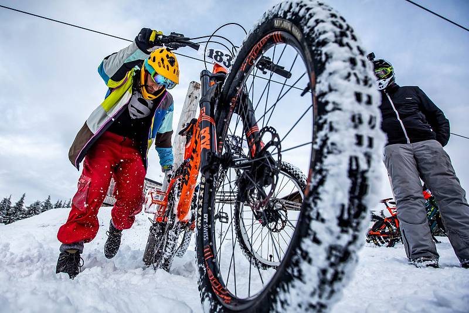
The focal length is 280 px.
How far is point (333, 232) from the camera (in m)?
0.574
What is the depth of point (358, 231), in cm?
57.7
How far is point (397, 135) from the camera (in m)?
1.757
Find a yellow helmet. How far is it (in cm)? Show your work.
Position in the image: (163, 64)
Endpoints: (150, 54), (179, 75)
Span in the image = √((179 - 150)² + (75 - 54)²) = 36 px
Real span ≈ 20.2 cm
Depth = focal length · real span / span in the image = 280 · 20.2 / 36 = 157.1 cm
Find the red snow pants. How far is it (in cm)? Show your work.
Position in the image: (98, 184)
Endpoints: (74, 242), (131, 139)
Span in the image = √((131 - 74)² + (242 - 139)²) = 118 px
Real span ≈ 67.5 cm
Depth = focal length · real span / span in the image = 280 · 67.5 / 118 = 160.2 cm
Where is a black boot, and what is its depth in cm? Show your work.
Position in the image: (112, 241)
Endpoints: (109, 258), (112, 220)
Span in the image = √((112 - 109)² + (258 - 220)²) = 38 px
Real span ≈ 22.1 cm
Depth = focal length · real span / span in the image = 280 · 22.1 / 38 = 162.8 cm
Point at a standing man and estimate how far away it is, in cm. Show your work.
Position in the image: (119, 144)
Endpoints: (72, 278), (160, 31)
Span in the image = √((160 - 72)² + (278 - 31)²) = 262 px
Real span ≈ 150.9 cm
Depth = focal length · real span / span in the image = 280 · 150.9 / 262 = 161.3 cm
